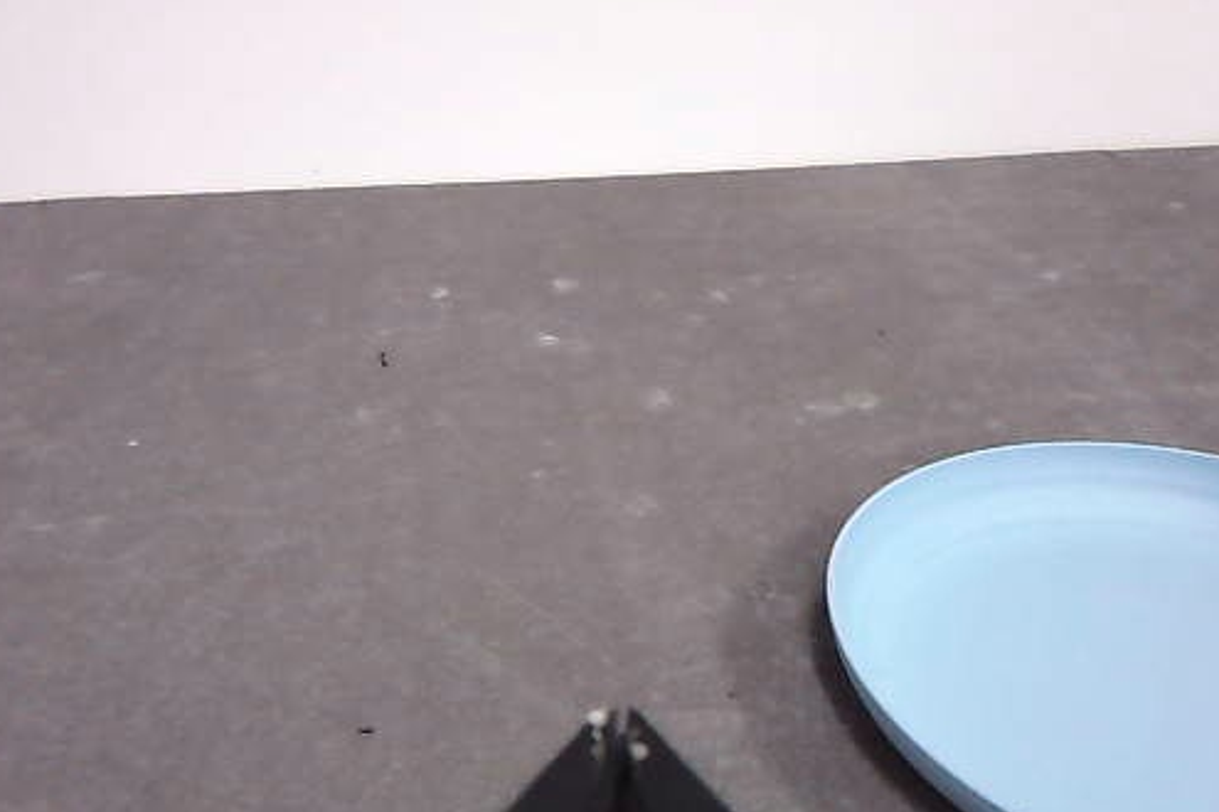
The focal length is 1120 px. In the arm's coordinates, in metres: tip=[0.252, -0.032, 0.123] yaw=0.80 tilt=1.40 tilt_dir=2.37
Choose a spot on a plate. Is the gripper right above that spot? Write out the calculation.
Plate: pixel (1141, 675)
Where the gripper would land: below the image
Gap right in the image ≈ 0.152 m
Gap up in the image ≈ 0.156 m
Image right, in the arm's axes = (cos(yaw), sin(yaw)) = (cos(0.80), sin(0.80)) = (0.697, 0.717)
Image up, in the arm's axes = (-sin(yaw), cos(yaw)) = (-0.717, 0.697)
Move = gap right × image right + gap up × image up = 0.152 × (0.697, 0.717) + 0.156 × (-0.717, 0.697) = (-0.006, 0.218) m
New position = tip + move = (0.252, -0.032) + (-0.006, 0.218) = (0.246, 0.186) m
Distance to move = √((-0.006)² + 0.218²) = 0.218 m
Lined up (within 0.02 m)? 0.218 ≥ 0.02, so no
